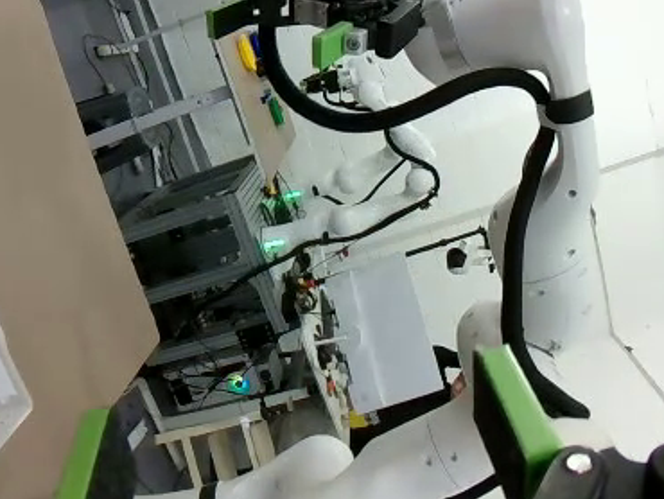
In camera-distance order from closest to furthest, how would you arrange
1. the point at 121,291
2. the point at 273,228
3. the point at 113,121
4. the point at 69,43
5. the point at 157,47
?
the point at 121,291 → the point at 113,121 → the point at 273,228 → the point at 69,43 → the point at 157,47

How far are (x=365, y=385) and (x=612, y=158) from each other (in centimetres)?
245.9

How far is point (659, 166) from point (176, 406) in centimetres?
336.9

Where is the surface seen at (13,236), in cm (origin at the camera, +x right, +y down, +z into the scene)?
(-36.7, -1.2, 69.3)

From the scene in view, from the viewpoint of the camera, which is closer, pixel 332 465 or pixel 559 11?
pixel 559 11

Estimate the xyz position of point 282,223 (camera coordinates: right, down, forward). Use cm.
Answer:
(-21.2, -11.1, 280.7)

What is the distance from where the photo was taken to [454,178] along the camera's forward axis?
13.565 ft

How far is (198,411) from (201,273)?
0.651 metres

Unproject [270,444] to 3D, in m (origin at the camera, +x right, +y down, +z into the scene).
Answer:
(-0.265, 0.869, 2.811)

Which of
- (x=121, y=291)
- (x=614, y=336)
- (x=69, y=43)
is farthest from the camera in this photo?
(x=614, y=336)

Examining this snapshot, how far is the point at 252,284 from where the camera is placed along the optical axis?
2787mm

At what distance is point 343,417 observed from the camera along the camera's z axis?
2608mm

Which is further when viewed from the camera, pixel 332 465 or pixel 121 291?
pixel 121 291

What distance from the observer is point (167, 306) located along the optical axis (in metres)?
2.887

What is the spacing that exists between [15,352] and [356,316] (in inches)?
81.38

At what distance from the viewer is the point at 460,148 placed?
160.57 inches

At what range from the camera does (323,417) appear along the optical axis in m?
2.866

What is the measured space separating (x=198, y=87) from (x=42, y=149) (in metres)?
3.337

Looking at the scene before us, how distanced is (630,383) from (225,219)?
110.65 inches

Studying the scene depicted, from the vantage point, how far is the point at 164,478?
104.78 inches

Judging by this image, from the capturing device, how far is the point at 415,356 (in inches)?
105.02

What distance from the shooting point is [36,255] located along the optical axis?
735mm

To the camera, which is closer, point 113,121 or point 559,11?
point 559,11
